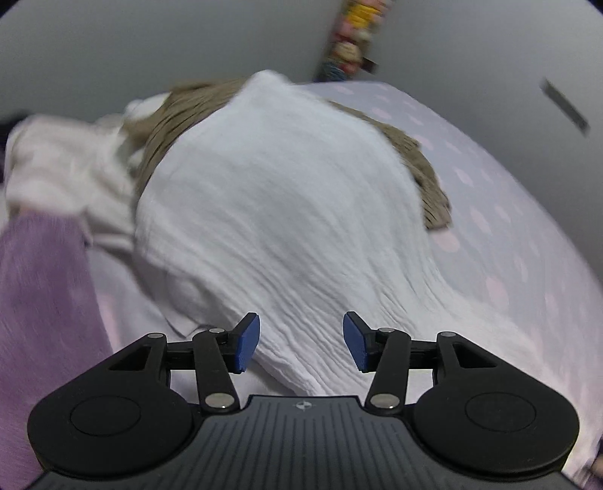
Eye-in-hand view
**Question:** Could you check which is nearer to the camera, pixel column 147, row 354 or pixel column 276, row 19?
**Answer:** pixel column 147, row 354

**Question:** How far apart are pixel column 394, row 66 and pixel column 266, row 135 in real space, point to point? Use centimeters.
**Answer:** 188.9 centimetres

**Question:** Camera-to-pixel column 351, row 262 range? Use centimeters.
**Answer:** 19.8 centimetres

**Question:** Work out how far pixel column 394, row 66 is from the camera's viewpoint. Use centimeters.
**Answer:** 153.4 centimetres

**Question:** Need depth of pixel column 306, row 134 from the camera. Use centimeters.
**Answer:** 20.1 centimetres

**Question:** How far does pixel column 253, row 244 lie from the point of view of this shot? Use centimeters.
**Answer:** 18.9 centimetres

